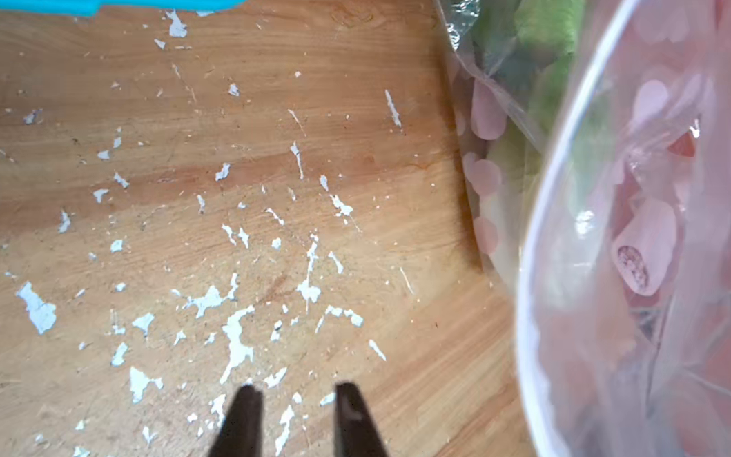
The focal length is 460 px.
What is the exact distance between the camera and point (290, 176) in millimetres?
272

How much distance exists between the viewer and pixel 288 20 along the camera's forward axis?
0.28m

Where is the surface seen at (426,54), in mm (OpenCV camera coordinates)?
(49, -136, 381)

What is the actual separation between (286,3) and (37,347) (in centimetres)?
21.9

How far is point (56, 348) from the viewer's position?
0.593 feet

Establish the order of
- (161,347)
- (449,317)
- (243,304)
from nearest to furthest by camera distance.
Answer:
(161,347), (243,304), (449,317)

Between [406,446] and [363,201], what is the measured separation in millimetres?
150

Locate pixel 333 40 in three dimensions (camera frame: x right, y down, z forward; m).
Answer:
(-0.022, -0.121, 0.302)

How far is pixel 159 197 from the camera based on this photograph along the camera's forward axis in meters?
0.21

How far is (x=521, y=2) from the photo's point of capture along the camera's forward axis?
34.5cm

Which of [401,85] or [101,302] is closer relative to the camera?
[101,302]

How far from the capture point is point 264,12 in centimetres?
26.0

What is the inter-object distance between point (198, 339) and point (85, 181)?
0.290ft

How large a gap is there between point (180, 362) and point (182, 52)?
5.66 inches

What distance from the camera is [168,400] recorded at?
0.22m

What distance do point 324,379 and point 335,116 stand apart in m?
0.15

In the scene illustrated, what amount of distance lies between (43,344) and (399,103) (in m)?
0.27

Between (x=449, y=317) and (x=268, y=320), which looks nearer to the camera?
(x=268, y=320)

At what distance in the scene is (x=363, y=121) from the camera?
12.66 inches

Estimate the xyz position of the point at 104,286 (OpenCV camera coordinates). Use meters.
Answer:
(-0.114, 0.024, 0.194)

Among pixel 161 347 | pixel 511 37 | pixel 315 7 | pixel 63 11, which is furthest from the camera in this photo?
pixel 511 37

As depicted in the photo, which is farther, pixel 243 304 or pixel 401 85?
pixel 401 85

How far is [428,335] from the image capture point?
359mm
